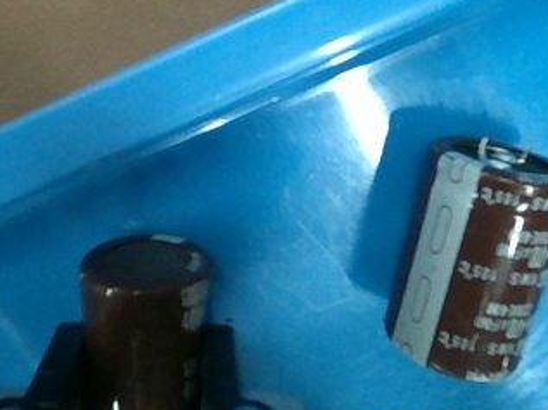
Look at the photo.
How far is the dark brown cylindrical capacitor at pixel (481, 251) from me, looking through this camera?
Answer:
I'd say 13.4 centimeters.
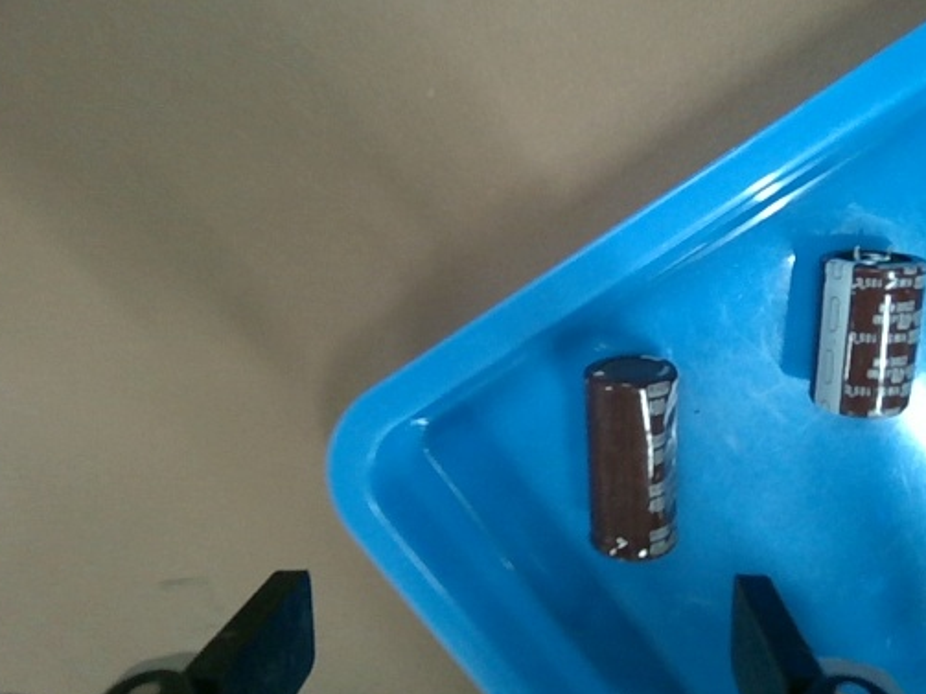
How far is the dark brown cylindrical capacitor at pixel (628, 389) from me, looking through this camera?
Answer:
I'd say 21.2 centimeters.
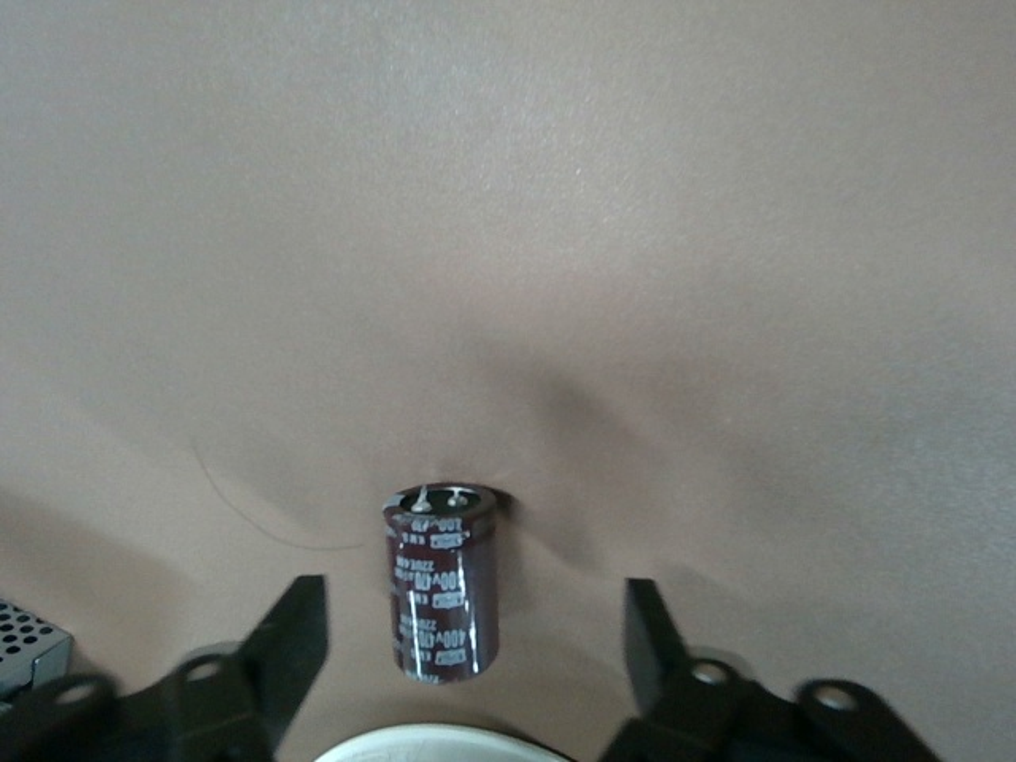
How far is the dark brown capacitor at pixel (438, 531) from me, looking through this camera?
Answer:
I'd say 15.4 centimeters.
